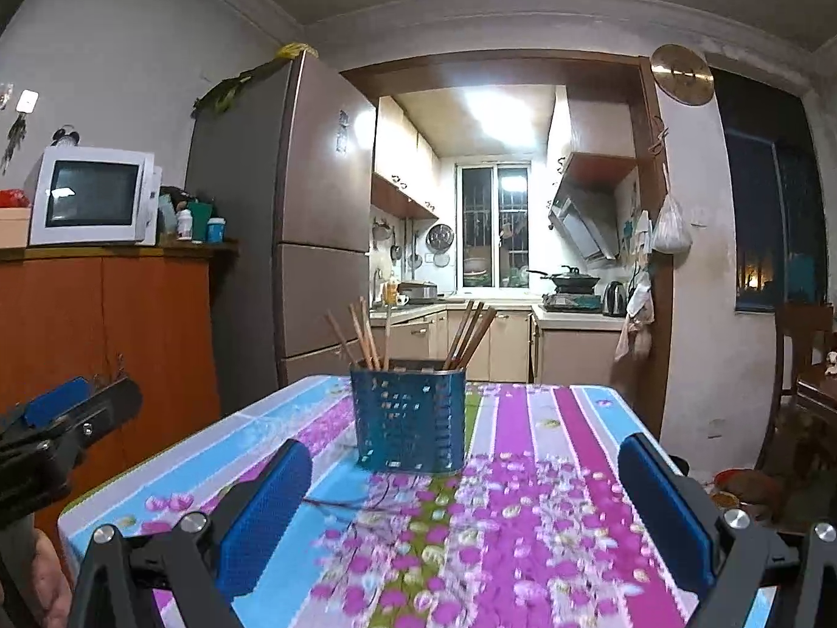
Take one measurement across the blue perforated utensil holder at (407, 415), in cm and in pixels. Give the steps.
Real span ≈ 14.1 cm
Edge pixels: (354, 415), (463, 417)
Span in pixels = √((463 - 354)² + (417 - 415)²) = 109 px
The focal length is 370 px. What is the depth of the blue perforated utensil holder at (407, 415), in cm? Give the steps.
Distance = focal length × real span / span in pixels = 370 × 14.1 / 109 = 47.9 cm
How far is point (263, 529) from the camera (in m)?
0.078
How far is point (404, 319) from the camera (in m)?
2.303
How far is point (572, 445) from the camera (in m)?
0.546
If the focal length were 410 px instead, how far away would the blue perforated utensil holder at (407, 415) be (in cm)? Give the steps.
Distance = focal length × real span / span in pixels = 410 × 14.1 / 109 = 53.0 cm
